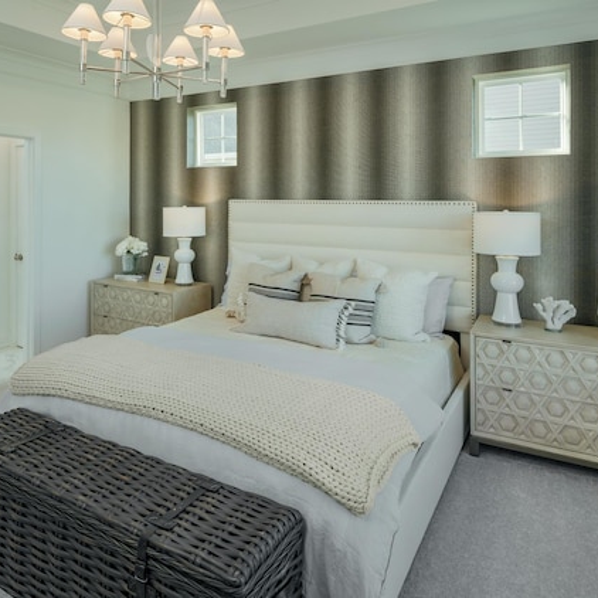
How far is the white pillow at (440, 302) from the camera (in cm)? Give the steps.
Endpoints: (443, 275), (430, 335)
Physical span ≈ 38.4 cm
Span in pixels = √((443 - 430)² + (335 - 275)²) = 61 px
Focal length ≈ 540 px
Distance = focal length · physical span / span in pixels = 540 · 38.4 / 61 = 339.9 cm
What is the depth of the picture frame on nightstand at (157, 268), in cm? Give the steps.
Endpoints: (162, 255), (156, 283)
Physical span ≈ 25.3 cm
Span in pixels = √((162 - 156)² + (283 - 255)²) = 29 px
Distance = focal length · physical span / span in pixels = 540 · 25.3 / 29 = 471.1 cm
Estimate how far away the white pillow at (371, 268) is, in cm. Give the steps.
Endpoints: (355, 263), (388, 271)
Physical span ≈ 22.2 cm
Span in pixels = √((388 - 355)² + (271 - 263)²) = 34 px
Distance = focal length · physical span / span in pixels = 540 · 22.2 / 34 = 352.6 cm
